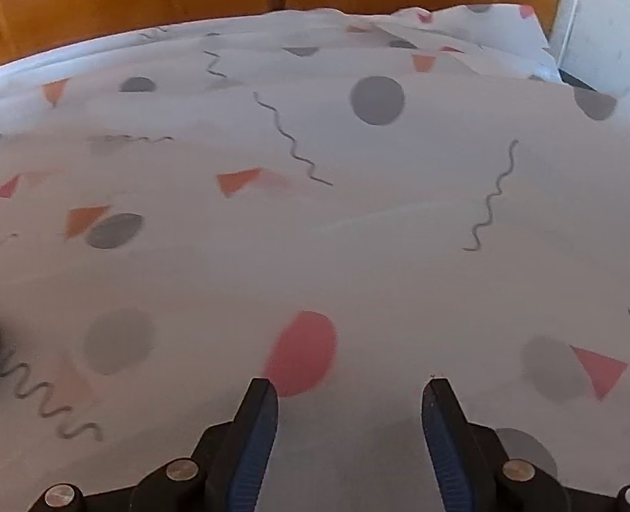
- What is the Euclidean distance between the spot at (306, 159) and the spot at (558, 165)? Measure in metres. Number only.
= 0.145
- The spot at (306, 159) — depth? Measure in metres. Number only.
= 0.231
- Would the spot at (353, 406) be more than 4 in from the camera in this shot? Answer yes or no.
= Yes.
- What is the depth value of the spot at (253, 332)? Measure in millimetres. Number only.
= 148
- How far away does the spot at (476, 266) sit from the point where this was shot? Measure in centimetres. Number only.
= 17.2
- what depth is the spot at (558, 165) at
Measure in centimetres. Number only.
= 20.9
